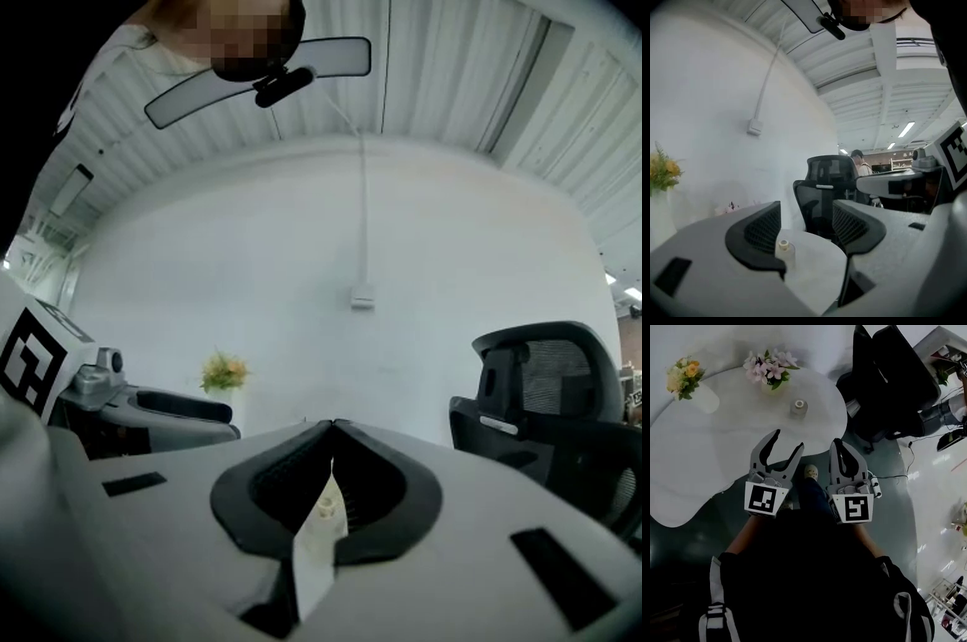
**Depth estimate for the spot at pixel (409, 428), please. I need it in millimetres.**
551

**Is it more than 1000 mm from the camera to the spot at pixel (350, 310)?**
No.

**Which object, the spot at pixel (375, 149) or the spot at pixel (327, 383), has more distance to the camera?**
spot at pixel (375, 149)

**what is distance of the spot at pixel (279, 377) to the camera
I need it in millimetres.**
664

